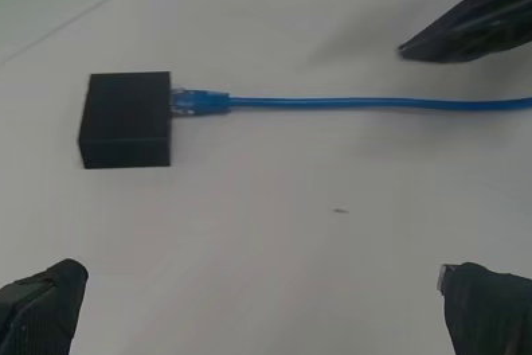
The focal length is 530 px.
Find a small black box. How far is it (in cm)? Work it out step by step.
Location: (126, 127)
Edges: (82, 121), (171, 121)
Size in the image = 171 - 82 = 89 px
True size ≈ 4.4 cm
Depth = focal length × true size / size in the image = 530 × 4.4 / 89 = 26.2 cm
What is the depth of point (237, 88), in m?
0.297
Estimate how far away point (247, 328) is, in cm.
19.9
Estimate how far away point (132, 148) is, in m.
0.253
